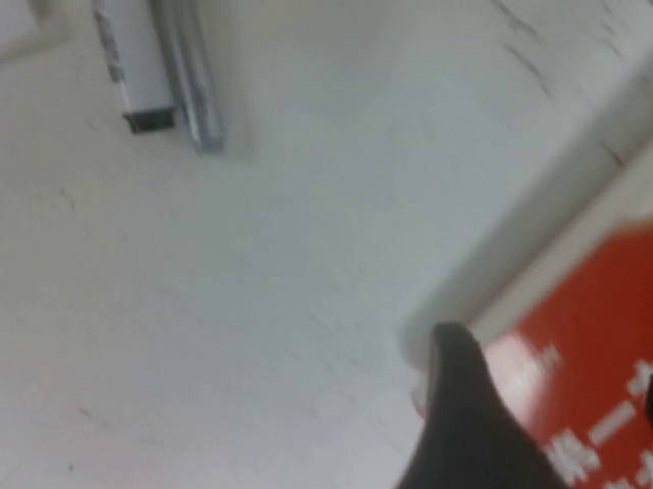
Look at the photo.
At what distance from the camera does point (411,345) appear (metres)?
0.211 metres or so.
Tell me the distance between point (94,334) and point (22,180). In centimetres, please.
I'd say 5.8 centimetres.
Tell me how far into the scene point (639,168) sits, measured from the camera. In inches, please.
About 6.8 inches.
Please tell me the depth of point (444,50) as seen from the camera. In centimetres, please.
That's 18.5 centimetres.
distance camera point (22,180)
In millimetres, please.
About 206 millimetres.
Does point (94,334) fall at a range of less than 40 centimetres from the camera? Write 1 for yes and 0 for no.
1
